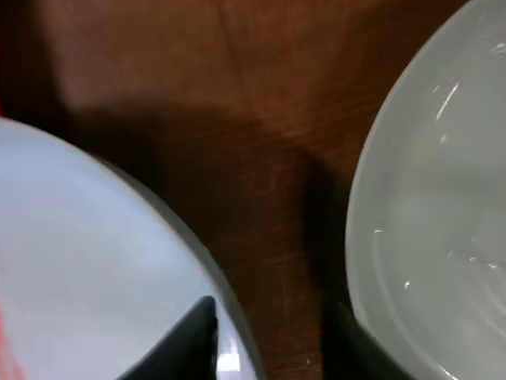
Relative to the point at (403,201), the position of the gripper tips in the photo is lower.
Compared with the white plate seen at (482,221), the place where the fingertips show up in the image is lower.
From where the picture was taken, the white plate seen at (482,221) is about 127 mm away.
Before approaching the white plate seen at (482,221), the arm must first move 78 mm right and 6 mm up.
